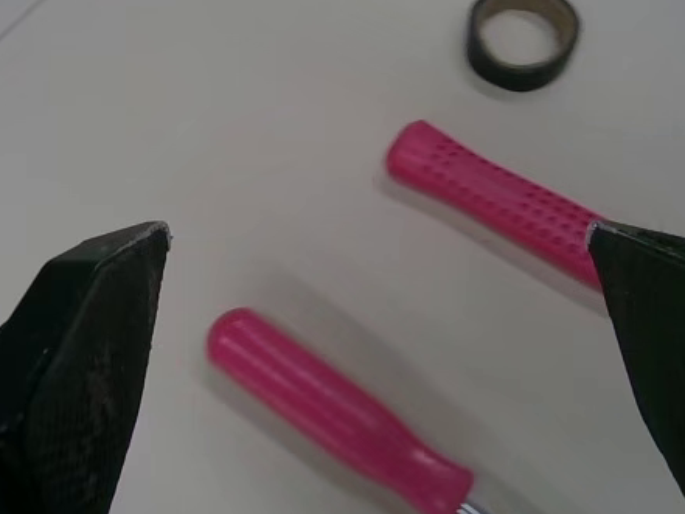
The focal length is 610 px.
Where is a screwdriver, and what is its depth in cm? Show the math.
Pixel: (322, 404)
Endpoints: (351, 467), (392, 412)
Apparent size = sqrt((392 - 351)^2 + (467 - 412)^2) = 69 px
Real size: about 1.9 cm
Depth = focal length * real size / apparent size = 610 * 1.9 / 69 = 16.8 cm
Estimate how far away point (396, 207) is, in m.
0.21
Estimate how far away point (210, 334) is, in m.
0.18
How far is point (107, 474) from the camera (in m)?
0.07
